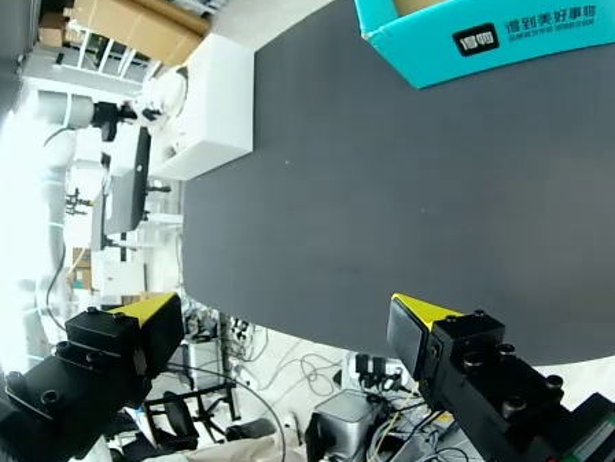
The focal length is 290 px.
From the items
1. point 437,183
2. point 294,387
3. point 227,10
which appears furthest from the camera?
point 227,10

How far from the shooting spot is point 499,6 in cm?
18.4

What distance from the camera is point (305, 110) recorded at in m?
0.55

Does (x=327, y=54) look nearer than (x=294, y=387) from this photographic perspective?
Yes

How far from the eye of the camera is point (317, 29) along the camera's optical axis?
1.733ft

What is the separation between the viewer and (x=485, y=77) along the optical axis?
314 millimetres

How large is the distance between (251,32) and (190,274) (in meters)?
2.24

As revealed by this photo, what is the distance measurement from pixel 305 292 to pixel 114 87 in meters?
5.47

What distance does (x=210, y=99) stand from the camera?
0.57 m

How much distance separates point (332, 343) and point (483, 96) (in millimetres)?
463

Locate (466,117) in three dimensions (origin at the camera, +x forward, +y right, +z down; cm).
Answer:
(34.2, 22.6, -15.1)

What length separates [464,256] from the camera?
1.149ft

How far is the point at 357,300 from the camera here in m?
0.46

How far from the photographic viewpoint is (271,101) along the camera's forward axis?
24.65 inches

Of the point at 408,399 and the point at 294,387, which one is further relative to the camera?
the point at 294,387

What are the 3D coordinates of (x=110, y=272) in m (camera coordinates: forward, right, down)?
(3.110, -2.509, 0.617)

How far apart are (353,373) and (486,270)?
39.72 inches

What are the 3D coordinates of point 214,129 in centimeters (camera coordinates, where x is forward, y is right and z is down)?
(58.0, -20.0, -21.6)

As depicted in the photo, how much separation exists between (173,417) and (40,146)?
2299 millimetres

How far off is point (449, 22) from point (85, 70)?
18.590 ft

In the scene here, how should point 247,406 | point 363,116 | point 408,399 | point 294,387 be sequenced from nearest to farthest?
1. point 363,116
2. point 408,399
3. point 294,387
4. point 247,406

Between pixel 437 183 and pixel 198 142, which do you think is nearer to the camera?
pixel 437 183

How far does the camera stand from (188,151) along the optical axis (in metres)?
0.63
